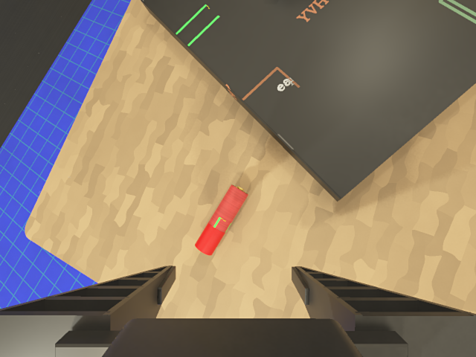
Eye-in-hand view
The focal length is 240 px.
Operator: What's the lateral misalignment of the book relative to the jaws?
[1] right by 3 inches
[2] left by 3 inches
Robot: [1]
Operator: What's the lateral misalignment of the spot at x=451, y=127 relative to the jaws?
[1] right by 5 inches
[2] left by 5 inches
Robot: [1]
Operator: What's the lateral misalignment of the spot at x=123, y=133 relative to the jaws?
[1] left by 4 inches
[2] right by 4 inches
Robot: [1]
